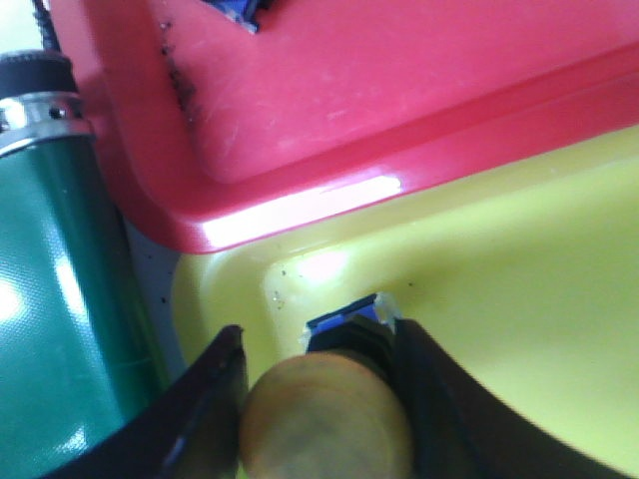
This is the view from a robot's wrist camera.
Depth reading at pixel (23,294)? (Unit: centimetres) Leave out the unit.
14.3

Depth reading at pixel (23,301)? (Unit: centimetres) Leave out the unit.
14.3

Depth reading at pixel (358,295)? (Unit: centimetres) Leave out the unit.
19.1

Depth reading at pixel (468,33)? (Unit: centimetres) Leave out the unit.
17.0

Depth reading at pixel (605,319)? (Unit: centimetres) Leave out the unit.
17.0

Depth reading at pixel (400,322)? (Unit: centimetres) Leave out the unit.
11.3

Range to pixel (491,132)? (Unit: centimetres) Leave out the unit.
14.3

